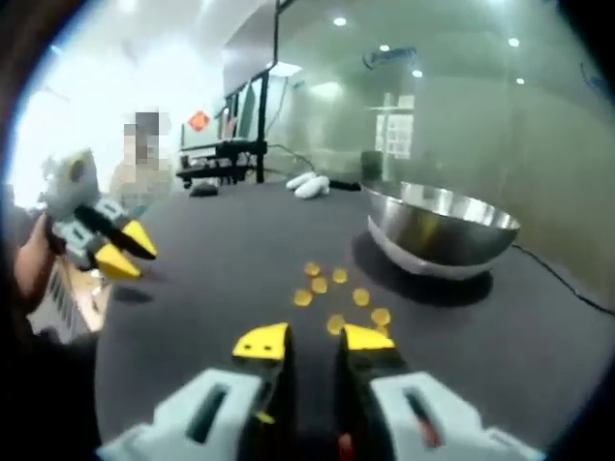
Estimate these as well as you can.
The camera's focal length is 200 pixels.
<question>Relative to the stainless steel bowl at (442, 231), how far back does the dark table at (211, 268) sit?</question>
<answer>The offset in depth of the dark table at (211, 268) relative to the stainless steel bowl at (442, 231) is 0.080 m.</answer>
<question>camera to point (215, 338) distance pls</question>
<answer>The image puts point (215, 338) at a depth of 0.125 m.</answer>
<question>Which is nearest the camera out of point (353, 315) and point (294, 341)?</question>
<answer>In this photo, of point (353, 315) and point (294, 341), the one closer to the camera is point (294, 341).</answer>
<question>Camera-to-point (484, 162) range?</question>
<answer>Measured from the camera, point (484, 162) is 0.359 m away.</answer>
